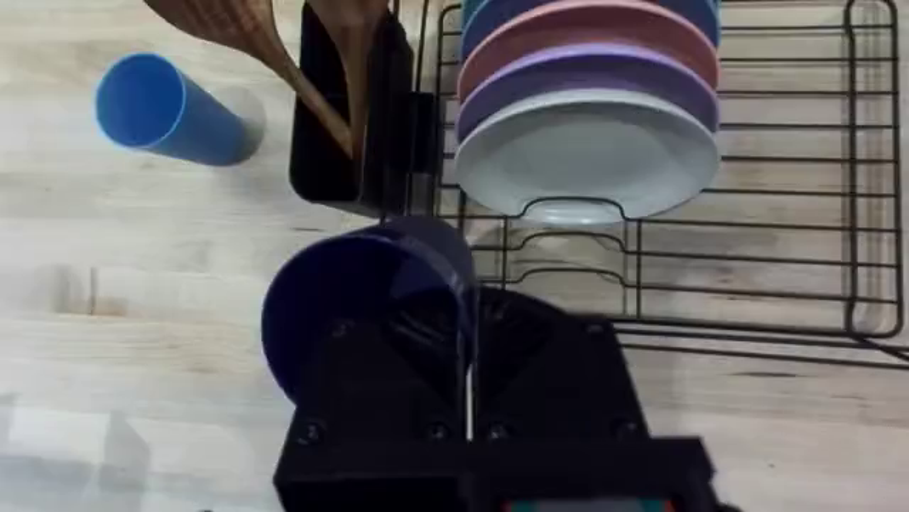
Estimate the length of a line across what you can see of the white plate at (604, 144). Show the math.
True span: about 16.9 cm
Edges: (456, 157), (719, 157)
Apparent span = 719 - 456 = 263 px
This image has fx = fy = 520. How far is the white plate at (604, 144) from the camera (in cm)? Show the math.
Depth = focal length * true span / apparent span = 520 * 16.9 / 263 = 33.4 cm
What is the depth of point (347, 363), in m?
0.141
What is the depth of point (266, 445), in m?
0.466
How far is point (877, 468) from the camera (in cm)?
40.3
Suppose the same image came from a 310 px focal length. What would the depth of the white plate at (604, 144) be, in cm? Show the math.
Depth = focal length * true span / apparent span = 310 * 16.9 / 263 = 19.9 cm
